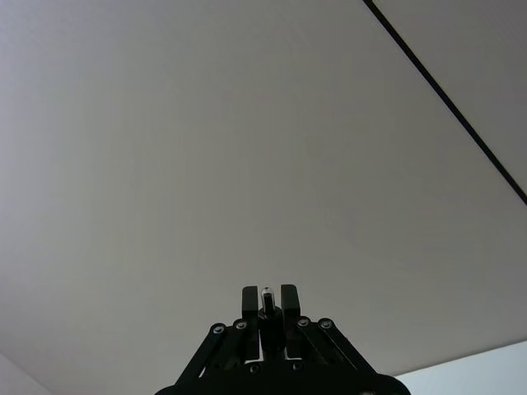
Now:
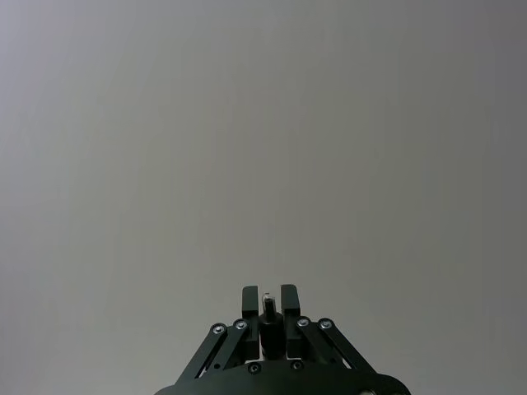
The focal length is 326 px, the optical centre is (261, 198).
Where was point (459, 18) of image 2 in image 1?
[304, 25]
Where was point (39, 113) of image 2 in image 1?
[54, 210]
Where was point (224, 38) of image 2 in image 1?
[155, 104]
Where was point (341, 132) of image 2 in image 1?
[267, 136]
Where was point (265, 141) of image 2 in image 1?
[219, 164]
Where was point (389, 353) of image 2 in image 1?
[385, 282]
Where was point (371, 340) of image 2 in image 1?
[367, 277]
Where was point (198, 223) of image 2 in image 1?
[203, 243]
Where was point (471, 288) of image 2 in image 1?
[417, 208]
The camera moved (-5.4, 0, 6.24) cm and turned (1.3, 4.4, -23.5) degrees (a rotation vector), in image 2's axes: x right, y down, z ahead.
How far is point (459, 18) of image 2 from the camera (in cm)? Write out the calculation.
In image 1: (304, 25)
Lens distortion: small
With the camera's turn undone = (304, 25) rotated by (-1.3, -4.4, 23.5) degrees = (341, 62)
Shift in x = 341 - 459 = -118 px
Pixels from centre = 341 - 261 = 80 px
Depth = (focal length * move right - pixels from centre * move ahead) / shift = (326 * (-5.4) - 80 * 6.24) / (-118) = (-1760.4 - 499.2) / (-118) = -2259.6 / (-118) = 19.1 cm
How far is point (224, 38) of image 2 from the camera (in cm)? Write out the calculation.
In image 1: (155, 104)
Lens distortion: small
With the camera's turn undone = (155, 104) rotated by (-1.3, -4.4, 23.5) degrees = (174, 70)
Shift in x = 174 - 224 = -50 px
Pixels from centre = 174 - 261 = -87 px
Depth = (focal length * move right - pixels from centre * move ahead) / shift = (326 * (-5.4) - (-87) * 6.24) / (-50) = (-1760.4 - (-542.88)) / (-50) = -1217.52 / (-50) = 24.4 cm
